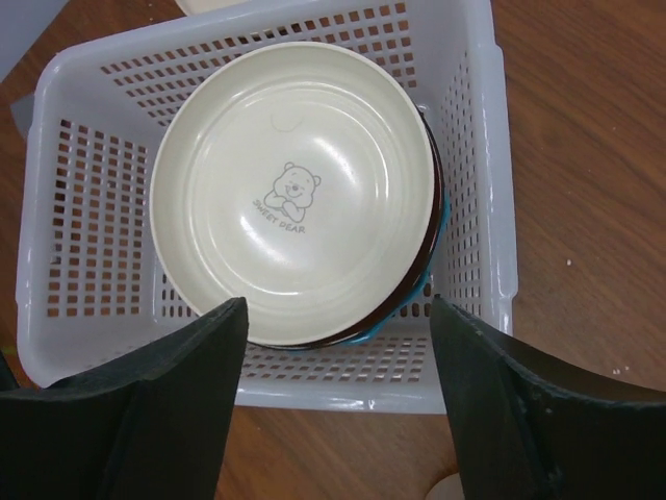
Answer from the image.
Relative to the gripper, the white plastic bin at 96,297 is on the left.
The fingertips would draw level with the white plastic bin at 96,297 after a forward move of 11.3 centimetres.
